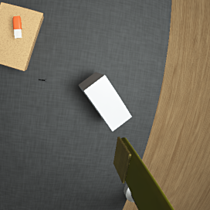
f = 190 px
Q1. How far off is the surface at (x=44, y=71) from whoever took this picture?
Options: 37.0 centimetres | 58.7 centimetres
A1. 37.0 centimetres

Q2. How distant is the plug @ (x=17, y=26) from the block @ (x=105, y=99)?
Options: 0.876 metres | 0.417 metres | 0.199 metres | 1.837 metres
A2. 0.199 metres

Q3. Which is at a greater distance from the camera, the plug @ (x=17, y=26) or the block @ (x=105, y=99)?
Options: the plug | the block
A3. the block

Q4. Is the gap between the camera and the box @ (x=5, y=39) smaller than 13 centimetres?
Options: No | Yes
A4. No

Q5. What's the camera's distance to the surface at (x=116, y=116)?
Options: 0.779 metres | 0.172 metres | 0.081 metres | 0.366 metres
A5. 0.366 metres

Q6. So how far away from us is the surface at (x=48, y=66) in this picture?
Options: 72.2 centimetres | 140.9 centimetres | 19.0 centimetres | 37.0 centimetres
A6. 37.0 centimetres

